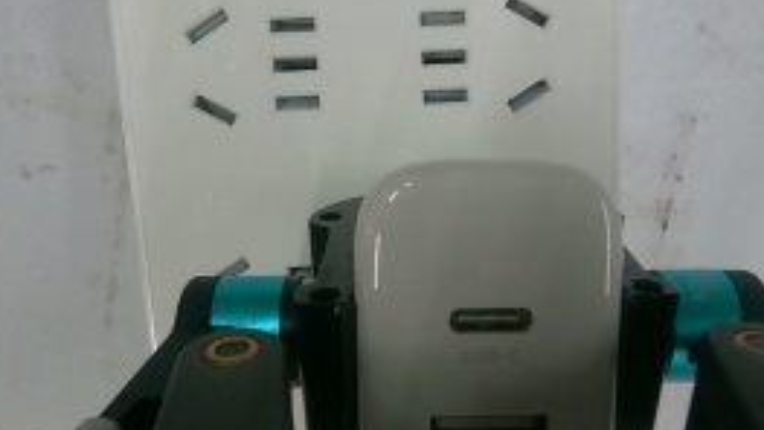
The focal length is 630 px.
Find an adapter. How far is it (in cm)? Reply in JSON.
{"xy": [489, 248], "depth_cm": 8.3}
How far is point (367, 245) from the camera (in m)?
0.084
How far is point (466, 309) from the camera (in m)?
0.084
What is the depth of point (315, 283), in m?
0.089
